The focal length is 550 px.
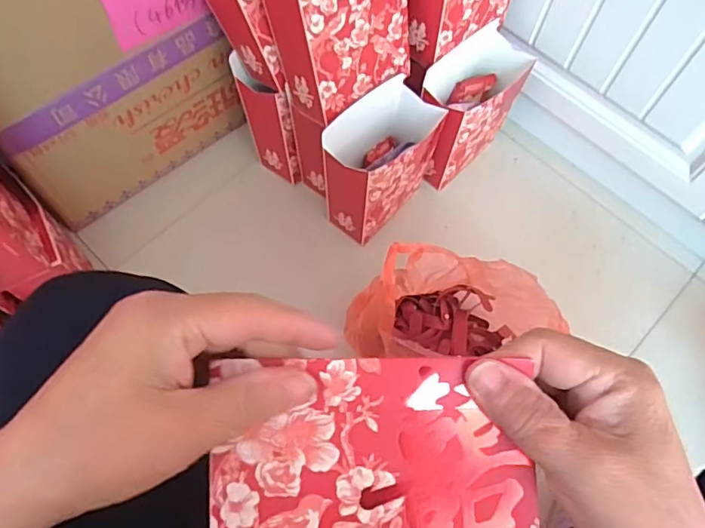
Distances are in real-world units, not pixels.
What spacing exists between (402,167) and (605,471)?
0.522 metres

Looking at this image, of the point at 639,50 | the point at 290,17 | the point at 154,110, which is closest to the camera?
the point at 290,17

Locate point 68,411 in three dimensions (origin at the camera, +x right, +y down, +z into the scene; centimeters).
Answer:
(-9.7, 5.0, 18.9)

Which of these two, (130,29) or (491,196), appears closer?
(130,29)

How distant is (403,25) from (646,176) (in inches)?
15.94

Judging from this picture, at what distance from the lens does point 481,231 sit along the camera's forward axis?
2.804ft

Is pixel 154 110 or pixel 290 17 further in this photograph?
pixel 154 110

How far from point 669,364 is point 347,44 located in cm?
60.9

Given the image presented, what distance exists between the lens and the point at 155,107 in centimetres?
72.6

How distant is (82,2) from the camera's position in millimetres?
570

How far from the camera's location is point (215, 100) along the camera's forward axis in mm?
801

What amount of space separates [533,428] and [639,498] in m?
0.043

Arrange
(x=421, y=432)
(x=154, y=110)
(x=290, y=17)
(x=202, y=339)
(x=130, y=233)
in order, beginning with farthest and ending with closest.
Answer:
(x=130, y=233) > (x=154, y=110) > (x=290, y=17) > (x=421, y=432) > (x=202, y=339)

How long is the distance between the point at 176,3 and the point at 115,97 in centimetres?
13.4

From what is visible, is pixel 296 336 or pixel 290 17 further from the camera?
pixel 290 17

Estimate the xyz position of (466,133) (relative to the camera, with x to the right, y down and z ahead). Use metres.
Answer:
(0.152, -0.174, 0.741)

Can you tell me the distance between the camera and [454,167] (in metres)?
0.812

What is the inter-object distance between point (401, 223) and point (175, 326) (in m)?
0.648

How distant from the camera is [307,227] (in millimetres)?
839

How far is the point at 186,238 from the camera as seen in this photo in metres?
0.848

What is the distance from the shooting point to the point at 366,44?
618 mm

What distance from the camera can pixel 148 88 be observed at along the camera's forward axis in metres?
0.696

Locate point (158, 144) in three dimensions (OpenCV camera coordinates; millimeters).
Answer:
(-274, -169, 783)
